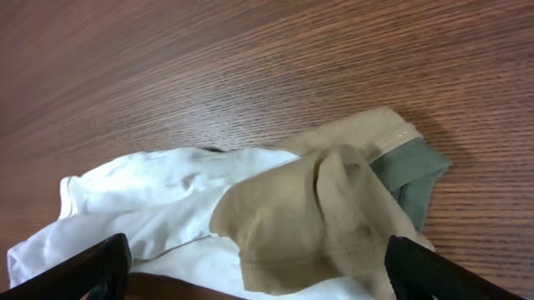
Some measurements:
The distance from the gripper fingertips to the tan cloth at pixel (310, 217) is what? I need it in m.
0.040 meters, roughly.
